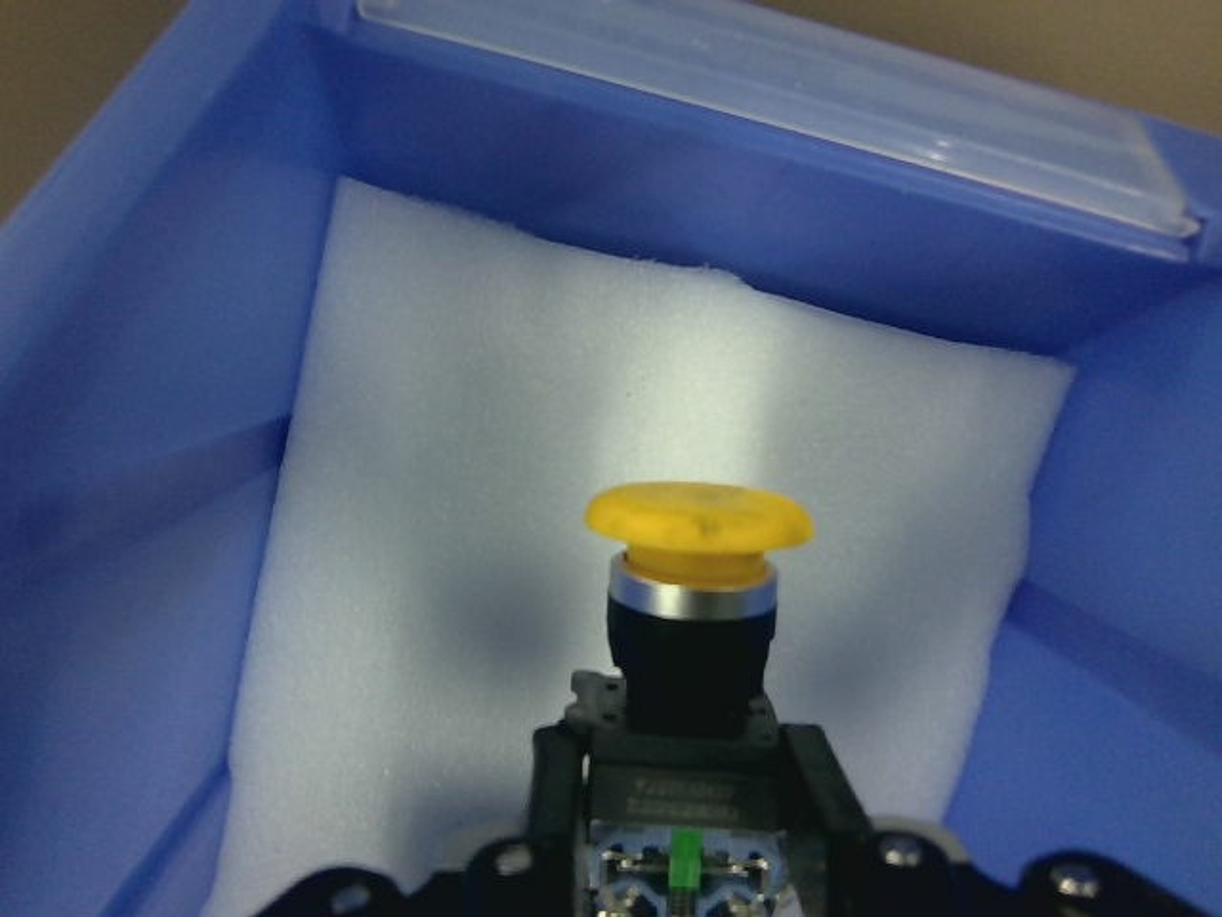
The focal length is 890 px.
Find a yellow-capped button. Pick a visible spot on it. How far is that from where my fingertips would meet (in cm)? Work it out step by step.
Where the fingertips would meet: at (680, 778), depth ≈ 16.0 cm
Yellow-capped button: at (690, 533), depth ≈ 15.1 cm
Forward = object depth - fingertip depth = 15.1 - 16.0 = -0.9 cm
Right of the fingertips ≈ 0.1 cm
Down from the fingertips ≈ -4.5 cm
Total distance = √(forward² + right² + down²) = √((-0.9)² + 0.1² + (-4.5)²) = 4.6 cm
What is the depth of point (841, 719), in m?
0.219
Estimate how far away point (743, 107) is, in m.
0.164
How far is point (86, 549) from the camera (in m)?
0.129
